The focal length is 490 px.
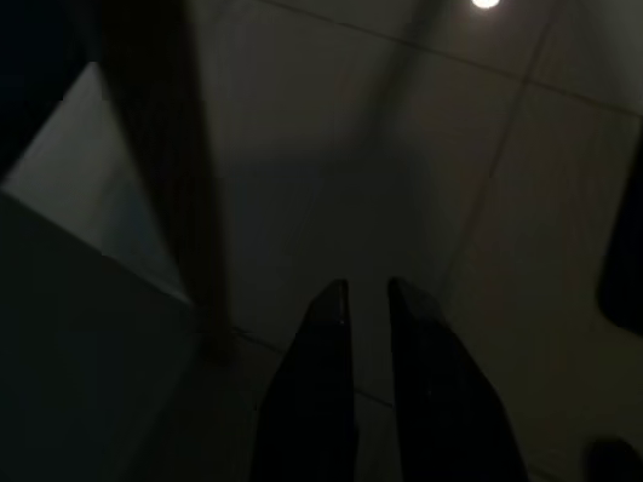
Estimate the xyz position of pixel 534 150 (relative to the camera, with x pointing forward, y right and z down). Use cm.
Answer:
(78.9, 35.5, -15.0)

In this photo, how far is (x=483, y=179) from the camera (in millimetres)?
778

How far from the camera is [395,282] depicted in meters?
0.099

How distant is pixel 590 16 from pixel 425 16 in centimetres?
30.0

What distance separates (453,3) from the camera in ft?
2.907

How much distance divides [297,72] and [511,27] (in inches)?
15.78

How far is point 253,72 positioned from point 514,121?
464mm

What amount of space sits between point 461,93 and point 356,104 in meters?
0.185

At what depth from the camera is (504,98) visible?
82.2cm

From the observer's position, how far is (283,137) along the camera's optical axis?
0.825m

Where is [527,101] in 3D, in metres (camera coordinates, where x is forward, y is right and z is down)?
(0.818, 0.356, -0.242)

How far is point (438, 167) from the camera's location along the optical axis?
0.792 meters

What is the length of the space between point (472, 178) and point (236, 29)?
0.512 m

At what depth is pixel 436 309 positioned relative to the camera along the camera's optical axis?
8.7cm

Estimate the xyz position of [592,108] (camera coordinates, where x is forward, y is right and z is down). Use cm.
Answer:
(80.5, 46.5, -22.7)

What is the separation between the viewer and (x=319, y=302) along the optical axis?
93 mm

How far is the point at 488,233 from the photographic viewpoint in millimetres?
746

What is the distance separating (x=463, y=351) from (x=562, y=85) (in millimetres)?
891
